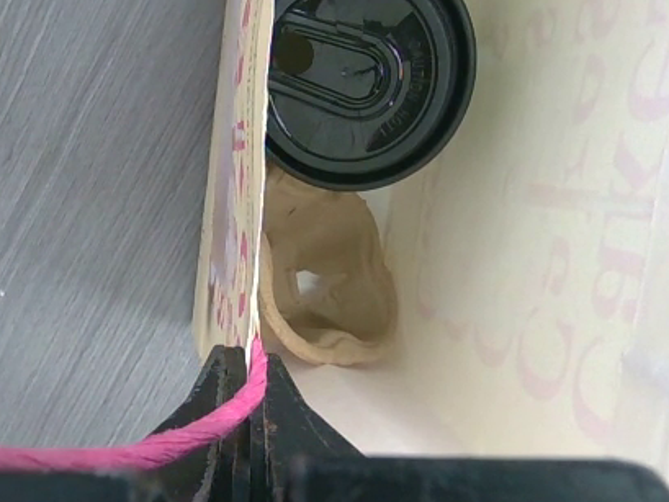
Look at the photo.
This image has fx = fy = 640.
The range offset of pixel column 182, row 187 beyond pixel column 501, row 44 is 2.4 in.
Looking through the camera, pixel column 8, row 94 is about 12.8 in away.
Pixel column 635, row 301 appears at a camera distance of 8.1 in.
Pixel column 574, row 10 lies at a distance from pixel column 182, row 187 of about 8.3 in.
